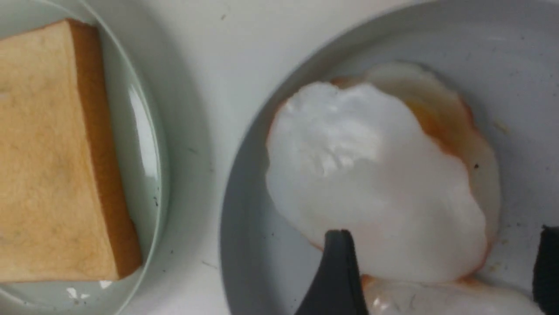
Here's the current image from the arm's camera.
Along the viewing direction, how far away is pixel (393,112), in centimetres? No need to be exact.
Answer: Roughly 14 centimetres.
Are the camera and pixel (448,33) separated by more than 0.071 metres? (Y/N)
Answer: Y.
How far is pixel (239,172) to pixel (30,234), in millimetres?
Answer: Roughly 111 millimetres.
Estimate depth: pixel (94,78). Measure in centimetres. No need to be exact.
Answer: Roughly 19 centimetres.
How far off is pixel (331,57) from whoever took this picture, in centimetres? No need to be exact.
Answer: Roughly 16 centimetres.
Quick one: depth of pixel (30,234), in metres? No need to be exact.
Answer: Roughly 0.20 metres.
